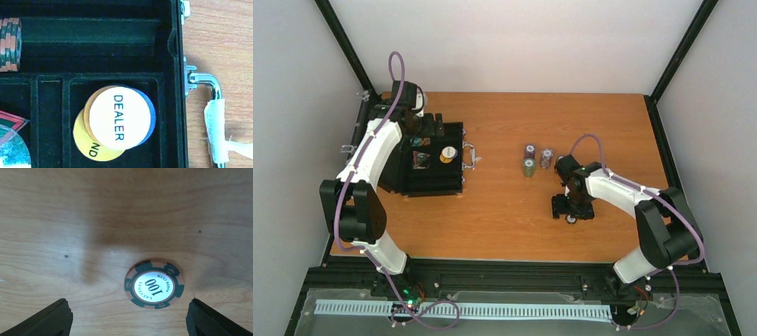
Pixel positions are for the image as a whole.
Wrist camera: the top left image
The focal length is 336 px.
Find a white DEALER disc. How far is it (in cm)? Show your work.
Location: (119, 115)
Endpoints: (119, 86), (119, 149)
Span in the image = 149 - 86 = 63 px
Physical span ~ 4.7 cm
Distance = focal length * physical span / span in the image = 336 * 4.7 / 63 = 25.1 cm
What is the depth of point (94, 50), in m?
0.27
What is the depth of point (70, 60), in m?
0.27
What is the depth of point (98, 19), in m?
0.26
